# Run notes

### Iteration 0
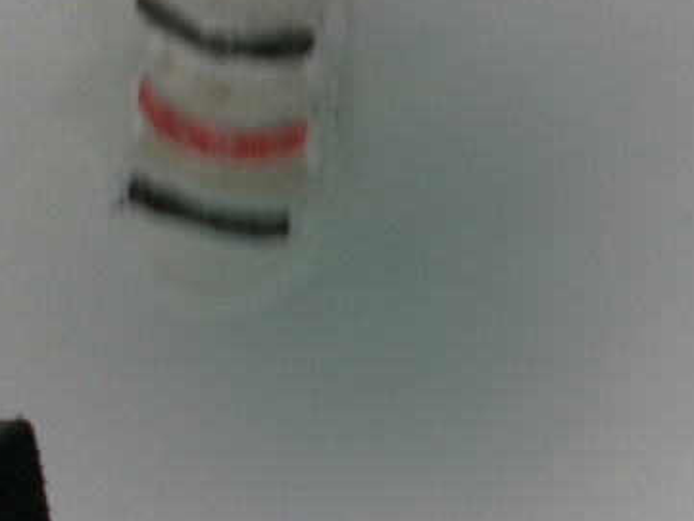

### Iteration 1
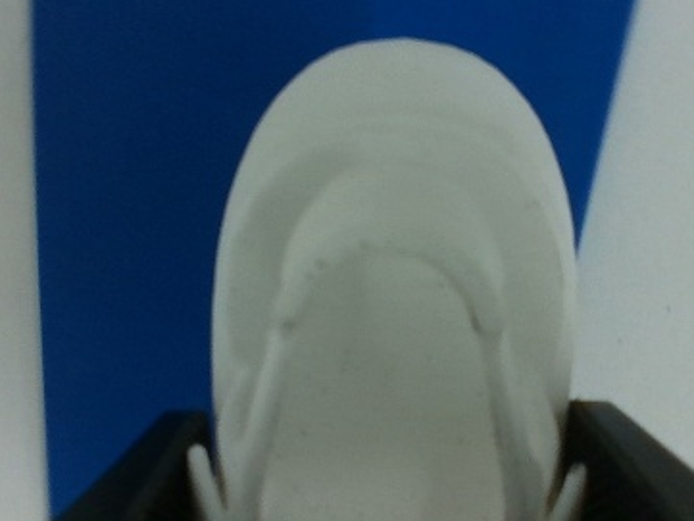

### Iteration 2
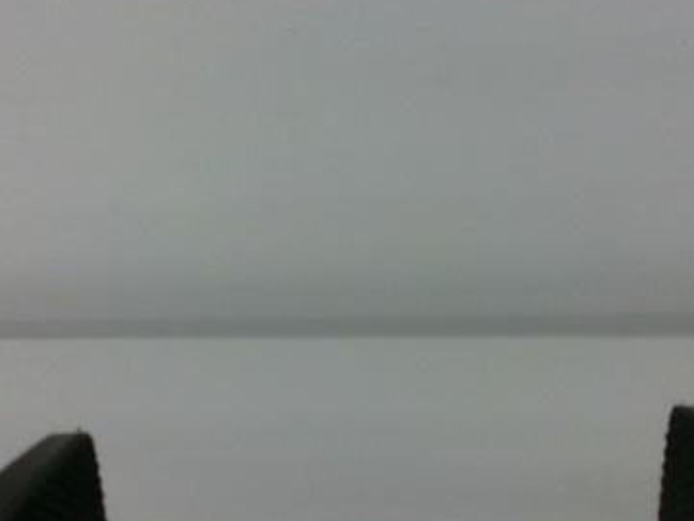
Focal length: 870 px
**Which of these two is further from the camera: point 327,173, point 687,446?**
Point 327,173

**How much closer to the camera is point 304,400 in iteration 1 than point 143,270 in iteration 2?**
54.8cm

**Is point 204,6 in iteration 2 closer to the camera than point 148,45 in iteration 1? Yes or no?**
No

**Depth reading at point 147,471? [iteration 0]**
Around 25.0cm

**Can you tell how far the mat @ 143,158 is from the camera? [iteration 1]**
Around 15.0cm

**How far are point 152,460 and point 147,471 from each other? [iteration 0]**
Around 0.4cm

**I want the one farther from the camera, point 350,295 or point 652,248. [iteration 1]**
Point 652,248

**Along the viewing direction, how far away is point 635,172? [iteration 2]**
Around 58.5cm

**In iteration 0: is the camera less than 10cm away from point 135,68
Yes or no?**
No

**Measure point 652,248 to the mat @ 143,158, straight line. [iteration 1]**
Around 8.9cm

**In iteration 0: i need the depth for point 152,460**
Around 24.9cm

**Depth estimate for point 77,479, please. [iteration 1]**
Around 16.6cm

